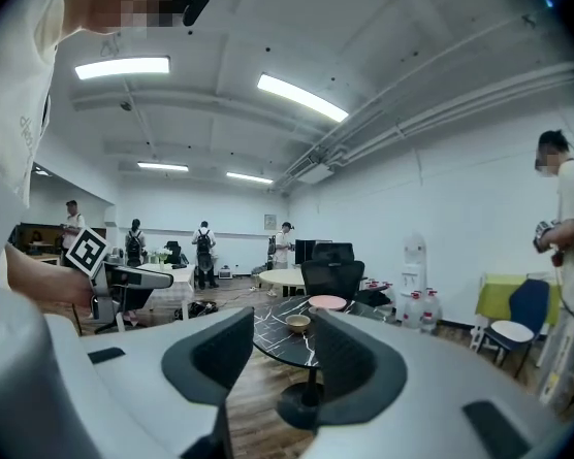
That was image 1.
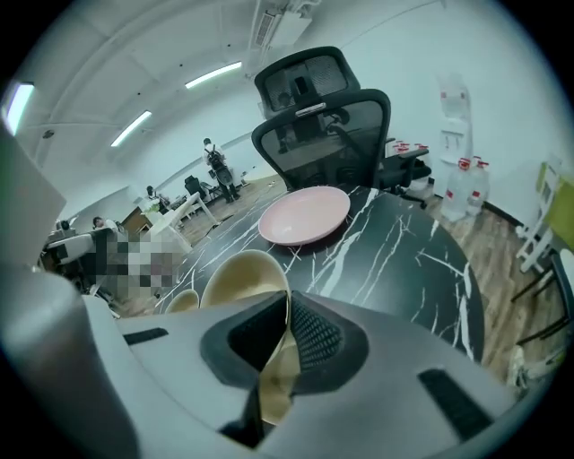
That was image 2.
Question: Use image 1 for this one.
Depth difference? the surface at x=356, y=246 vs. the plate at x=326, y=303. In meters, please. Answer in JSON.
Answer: {"result_m": 1.97}

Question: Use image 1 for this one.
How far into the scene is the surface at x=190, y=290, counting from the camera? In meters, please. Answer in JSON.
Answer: {"result_m": 1.27}

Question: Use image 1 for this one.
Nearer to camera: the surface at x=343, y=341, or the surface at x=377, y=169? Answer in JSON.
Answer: {"result": "surface at x=343, y=341"}

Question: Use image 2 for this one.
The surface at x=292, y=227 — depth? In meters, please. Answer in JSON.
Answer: {"result_m": 0.35}

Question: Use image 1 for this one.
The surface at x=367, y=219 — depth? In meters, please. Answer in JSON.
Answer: {"result_m": 2.80}

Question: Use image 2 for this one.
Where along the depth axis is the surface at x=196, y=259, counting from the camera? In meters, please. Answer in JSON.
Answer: {"result_m": 0.42}

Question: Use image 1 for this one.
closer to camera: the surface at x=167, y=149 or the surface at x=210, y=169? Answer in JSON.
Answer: {"result": "surface at x=167, y=149"}

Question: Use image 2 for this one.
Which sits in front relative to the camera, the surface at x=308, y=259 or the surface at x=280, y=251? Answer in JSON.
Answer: {"result": "surface at x=308, y=259"}

